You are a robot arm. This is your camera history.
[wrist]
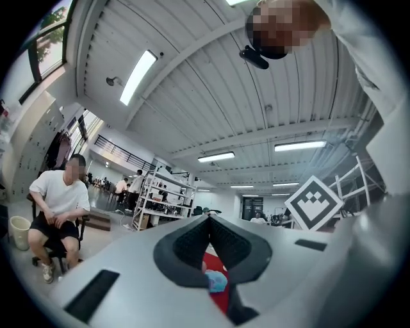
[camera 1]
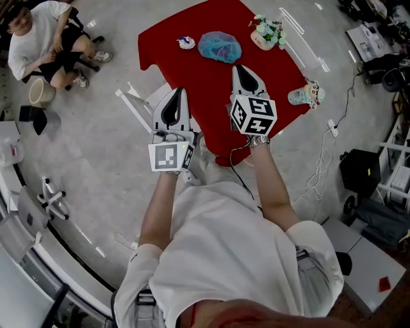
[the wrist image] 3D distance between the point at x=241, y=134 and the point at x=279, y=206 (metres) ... 4.68
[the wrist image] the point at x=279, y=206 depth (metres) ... 4.22
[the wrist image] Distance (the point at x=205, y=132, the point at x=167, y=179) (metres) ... 2.03
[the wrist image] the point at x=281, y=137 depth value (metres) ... 1.98
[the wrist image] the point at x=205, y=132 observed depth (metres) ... 2.39
